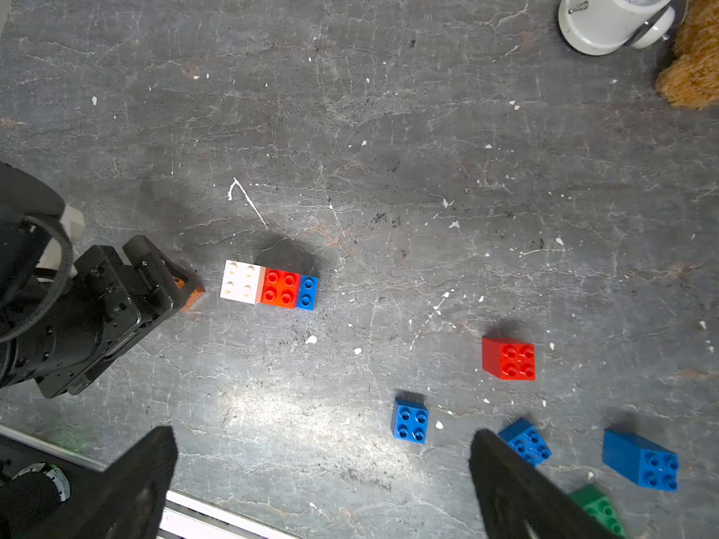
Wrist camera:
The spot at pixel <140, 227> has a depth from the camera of 32.2cm.
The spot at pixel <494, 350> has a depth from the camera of 31.8cm.
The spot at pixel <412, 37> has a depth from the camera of 35.7cm.
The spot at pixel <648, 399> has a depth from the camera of 35.1cm.
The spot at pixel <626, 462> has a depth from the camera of 31.8cm.
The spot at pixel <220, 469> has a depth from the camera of 31.4cm.
